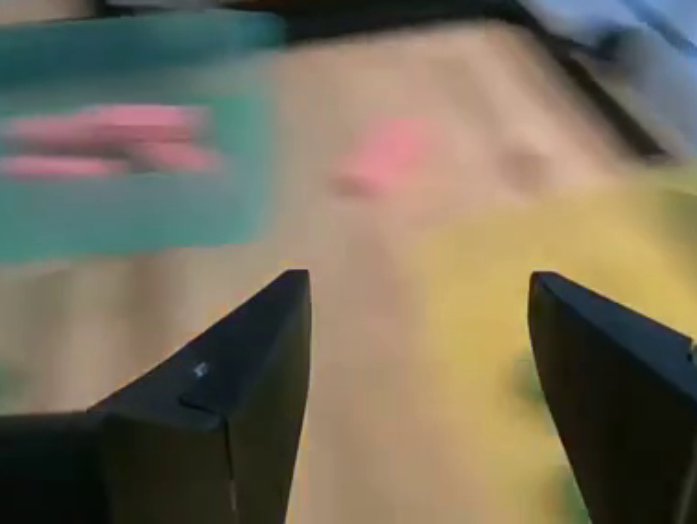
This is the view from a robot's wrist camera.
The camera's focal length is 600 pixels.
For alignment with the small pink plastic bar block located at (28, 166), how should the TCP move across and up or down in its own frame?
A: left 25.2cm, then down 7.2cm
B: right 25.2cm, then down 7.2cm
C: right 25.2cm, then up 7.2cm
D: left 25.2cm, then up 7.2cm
A

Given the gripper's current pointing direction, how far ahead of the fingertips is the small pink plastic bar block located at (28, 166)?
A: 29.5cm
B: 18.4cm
A

